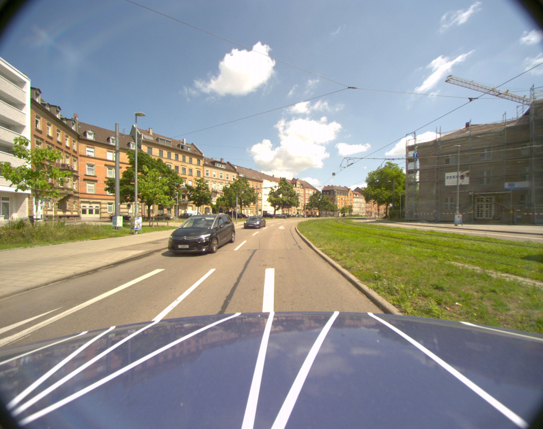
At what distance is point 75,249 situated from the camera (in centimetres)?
854

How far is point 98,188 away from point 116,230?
32616 millimetres

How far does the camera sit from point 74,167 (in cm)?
3202

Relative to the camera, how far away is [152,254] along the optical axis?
27.4ft

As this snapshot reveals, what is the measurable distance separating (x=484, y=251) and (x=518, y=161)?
30767mm

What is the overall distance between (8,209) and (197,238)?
3481cm

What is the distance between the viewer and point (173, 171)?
34765mm

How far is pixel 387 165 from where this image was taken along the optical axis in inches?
2310

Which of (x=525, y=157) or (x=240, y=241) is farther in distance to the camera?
(x=525, y=157)

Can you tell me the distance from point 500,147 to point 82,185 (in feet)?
225

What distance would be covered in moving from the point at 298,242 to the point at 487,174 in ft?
109

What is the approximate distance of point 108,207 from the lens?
1576 inches

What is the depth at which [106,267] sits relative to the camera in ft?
20.4

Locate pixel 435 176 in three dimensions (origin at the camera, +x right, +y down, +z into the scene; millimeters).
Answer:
(25669, -6233, 30029)

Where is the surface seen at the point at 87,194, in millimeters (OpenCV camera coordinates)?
(-36322, -4282, 37503)

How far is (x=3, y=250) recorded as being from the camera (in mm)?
7741

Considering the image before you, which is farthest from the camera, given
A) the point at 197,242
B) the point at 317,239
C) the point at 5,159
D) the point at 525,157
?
the point at 525,157

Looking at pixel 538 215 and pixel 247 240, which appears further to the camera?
pixel 538 215

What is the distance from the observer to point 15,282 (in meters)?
4.70

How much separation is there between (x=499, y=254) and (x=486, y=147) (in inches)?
1173

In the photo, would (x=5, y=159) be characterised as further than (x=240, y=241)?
Yes

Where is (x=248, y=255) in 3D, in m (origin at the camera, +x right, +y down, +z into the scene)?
(-1.02, 1.62, 8.01)

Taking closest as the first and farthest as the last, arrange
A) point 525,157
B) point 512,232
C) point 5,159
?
point 512,232, point 5,159, point 525,157
